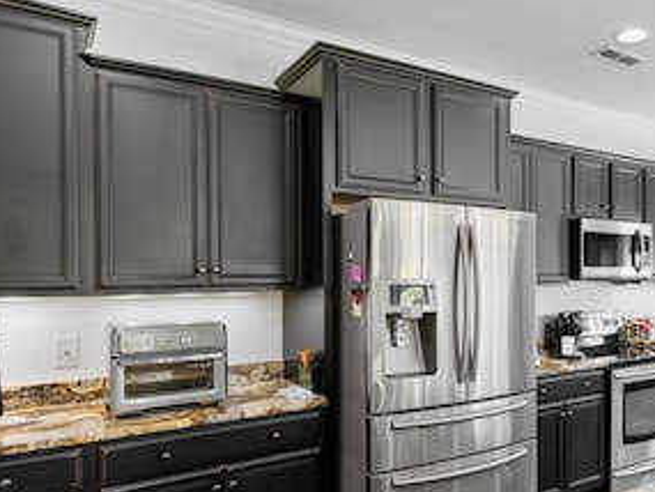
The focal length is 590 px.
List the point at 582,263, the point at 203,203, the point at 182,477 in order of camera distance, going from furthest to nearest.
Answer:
the point at 582,263 > the point at 203,203 > the point at 182,477

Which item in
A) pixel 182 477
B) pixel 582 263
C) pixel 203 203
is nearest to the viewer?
pixel 182 477

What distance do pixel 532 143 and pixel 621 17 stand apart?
1091 mm

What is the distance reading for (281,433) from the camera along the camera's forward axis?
8.79 feet

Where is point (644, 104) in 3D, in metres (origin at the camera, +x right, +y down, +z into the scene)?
(2.55, -1.15, 4.30)

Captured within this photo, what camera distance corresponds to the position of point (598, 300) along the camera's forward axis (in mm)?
4361

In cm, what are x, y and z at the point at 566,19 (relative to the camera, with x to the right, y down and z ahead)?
(128, -122, 297)

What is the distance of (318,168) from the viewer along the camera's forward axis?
3.01 m

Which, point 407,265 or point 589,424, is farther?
point 589,424

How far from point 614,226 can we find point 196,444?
3111 mm

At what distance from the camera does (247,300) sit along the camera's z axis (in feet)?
10.9

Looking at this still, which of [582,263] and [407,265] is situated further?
[582,263]

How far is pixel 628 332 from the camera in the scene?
3935 millimetres

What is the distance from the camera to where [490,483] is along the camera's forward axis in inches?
109

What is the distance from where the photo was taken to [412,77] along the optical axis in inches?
120

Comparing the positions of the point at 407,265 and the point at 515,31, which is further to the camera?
the point at 515,31

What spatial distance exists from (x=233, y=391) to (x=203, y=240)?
2.42ft

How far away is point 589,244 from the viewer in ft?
12.9

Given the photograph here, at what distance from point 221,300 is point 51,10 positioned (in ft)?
4.64

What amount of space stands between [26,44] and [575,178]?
3161 millimetres

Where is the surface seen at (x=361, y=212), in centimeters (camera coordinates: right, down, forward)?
(18, -15, 269)

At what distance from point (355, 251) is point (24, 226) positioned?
1258mm

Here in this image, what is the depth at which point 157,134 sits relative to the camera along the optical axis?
9.63 ft
